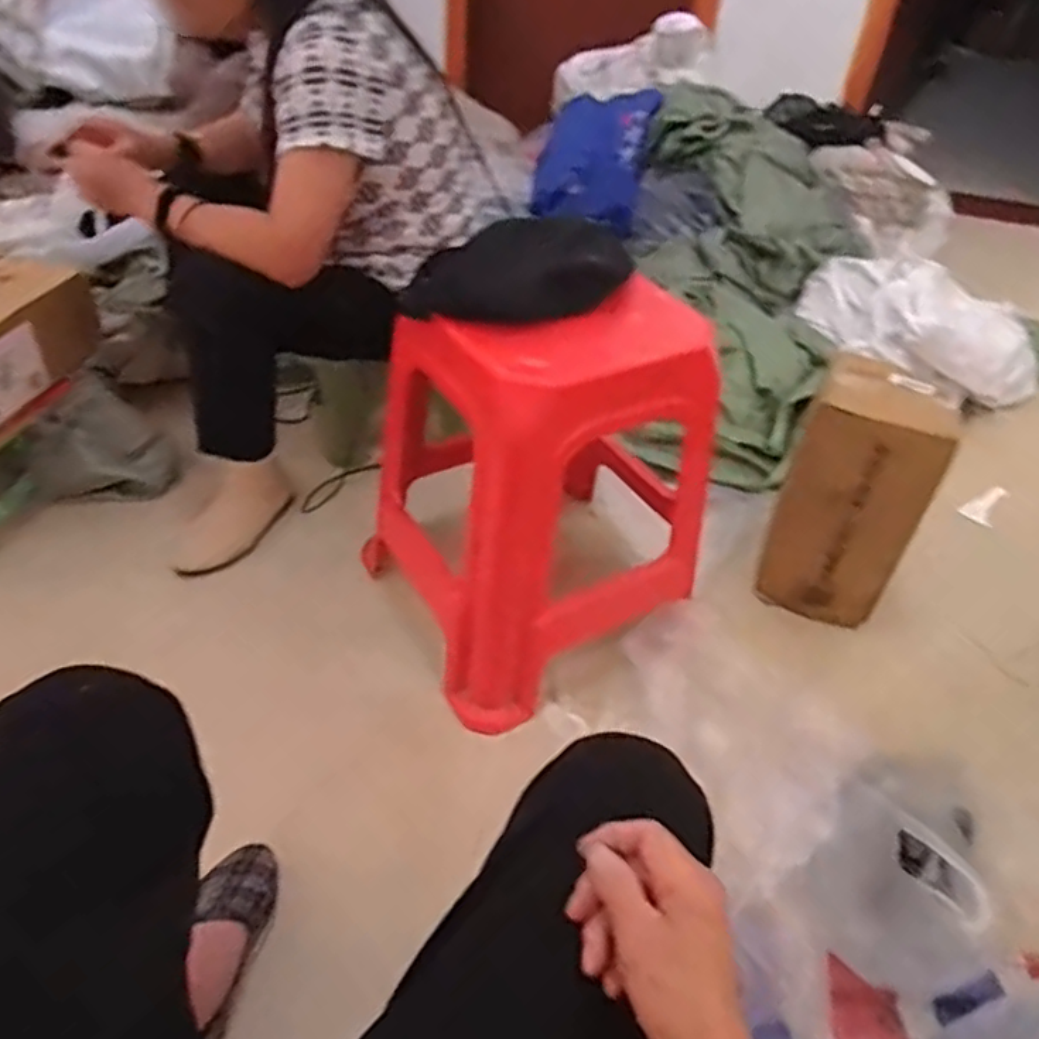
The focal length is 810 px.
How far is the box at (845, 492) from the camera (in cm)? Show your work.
Edge pixels: (909, 378), (792, 613)
Actual span: about 37.9 cm
Span in the image = sqrt((909 - 792)^2 + (613 - 378)^2) = 263 px
Distance = focal length * actual span / span in the image = 810 * 37.9 / 263 = 116.7 cm
